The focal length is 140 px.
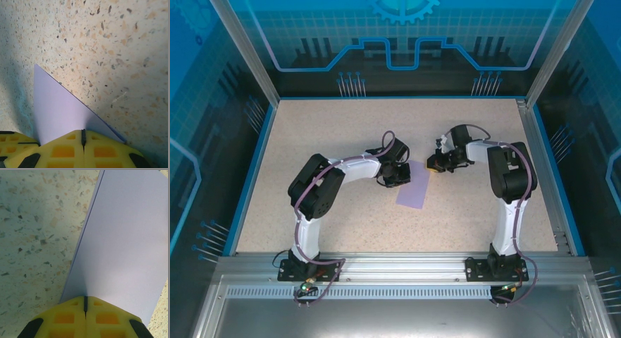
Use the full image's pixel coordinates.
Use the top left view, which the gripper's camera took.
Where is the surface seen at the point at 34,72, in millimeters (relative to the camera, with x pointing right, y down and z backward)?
(-47, -10, -132)

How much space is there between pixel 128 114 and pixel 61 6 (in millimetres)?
72

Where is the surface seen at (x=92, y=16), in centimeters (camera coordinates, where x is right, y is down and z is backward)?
(0.4, -3.3, -7.0)

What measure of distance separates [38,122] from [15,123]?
0.093 m

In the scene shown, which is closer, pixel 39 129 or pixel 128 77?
pixel 128 77

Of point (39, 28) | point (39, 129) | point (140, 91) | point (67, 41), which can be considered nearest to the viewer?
point (140, 91)

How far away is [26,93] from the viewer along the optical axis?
0.158 meters

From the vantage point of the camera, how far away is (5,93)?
22.6cm

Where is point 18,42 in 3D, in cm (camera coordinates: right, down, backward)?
(-6.6, -4.2, -14.2)

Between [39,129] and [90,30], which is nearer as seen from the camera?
[90,30]

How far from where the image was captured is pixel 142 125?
6.4 cm

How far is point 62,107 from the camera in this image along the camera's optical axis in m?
0.110

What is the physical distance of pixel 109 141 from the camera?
2.88 inches

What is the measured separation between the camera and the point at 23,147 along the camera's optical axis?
0.151 m

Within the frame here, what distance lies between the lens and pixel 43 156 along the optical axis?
6.0 cm

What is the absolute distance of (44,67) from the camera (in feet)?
0.380

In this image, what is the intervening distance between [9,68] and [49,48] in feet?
0.343

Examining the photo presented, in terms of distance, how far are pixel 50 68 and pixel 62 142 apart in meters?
0.058

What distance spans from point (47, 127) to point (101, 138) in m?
0.076

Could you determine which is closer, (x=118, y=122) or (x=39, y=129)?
(x=118, y=122)

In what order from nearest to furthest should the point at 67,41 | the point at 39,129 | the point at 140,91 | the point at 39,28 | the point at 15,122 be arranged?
the point at 140,91 → the point at 67,41 → the point at 39,28 → the point at 39,129 → the point at 15,122

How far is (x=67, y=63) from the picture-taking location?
9.3 cm

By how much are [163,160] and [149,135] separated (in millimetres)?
11
